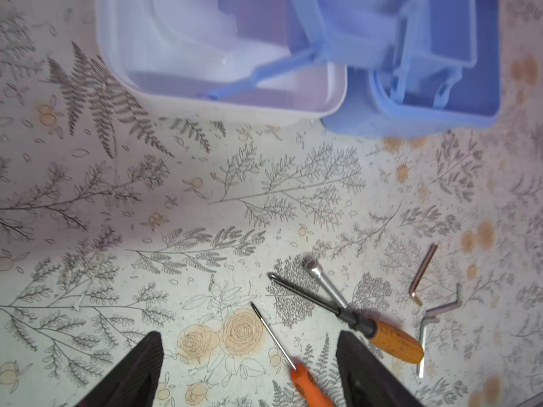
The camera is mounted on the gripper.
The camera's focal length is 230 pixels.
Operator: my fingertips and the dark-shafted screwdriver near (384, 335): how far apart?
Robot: 19.9 centimeters
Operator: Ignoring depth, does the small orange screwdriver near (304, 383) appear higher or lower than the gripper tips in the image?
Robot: Lower
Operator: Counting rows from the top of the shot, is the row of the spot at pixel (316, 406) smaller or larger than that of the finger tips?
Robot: Larger
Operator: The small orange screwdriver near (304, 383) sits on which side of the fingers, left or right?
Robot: Right
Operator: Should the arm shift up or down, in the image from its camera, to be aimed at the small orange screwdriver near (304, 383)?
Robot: Down
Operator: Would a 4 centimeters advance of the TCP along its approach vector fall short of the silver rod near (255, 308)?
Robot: Yes
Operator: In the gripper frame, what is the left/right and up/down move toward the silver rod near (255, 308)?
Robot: Right: 0.5 centimeters; down: 7.5 centimeters
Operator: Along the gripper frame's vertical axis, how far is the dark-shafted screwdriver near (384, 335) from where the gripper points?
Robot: Down: 11.7 centimeters
